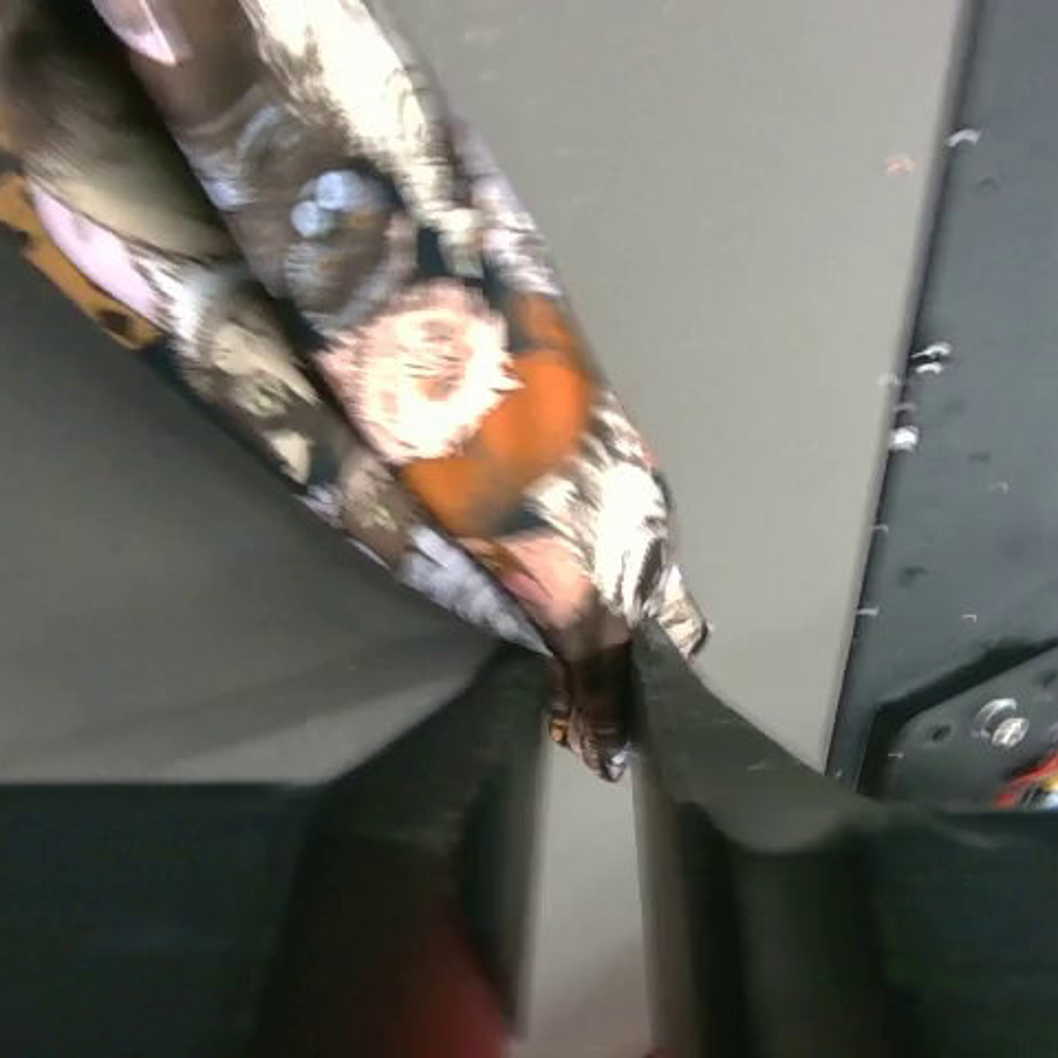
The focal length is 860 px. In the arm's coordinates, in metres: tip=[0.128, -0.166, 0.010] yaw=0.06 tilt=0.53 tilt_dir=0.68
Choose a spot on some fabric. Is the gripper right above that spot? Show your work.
Fabric: pixel (241, 177)
Where the gripper would land: (570, 618)
Error right in the image ≈ -0.041 m
Error up in the image ≈ 0.081 m
Image right, in the arm's axes = (cos(yaw), sin(yaw)) = (cos(0.06), sin(0.06)) = (0.998, 0.060)
Image up, in the arm's axes = (-sin(yaw), cos(yaw)) = (-0.060, 0.998)
Move = error right * image right + error up * image up = -0.041 * (0.998, 0.060) + 0.081 * (-0.060, 0.998) = (-0.046, 0.078) m
New position = tip + move = (0.128, -0.166) + (-0.046, 0.078) = (0.082, -0.088) m
Length of the move = sqrt((-0.046)^2 + 0.078^2) = 0.091 m
Lined up (within 0.02 m)? 0.091 >= 0.02, so no
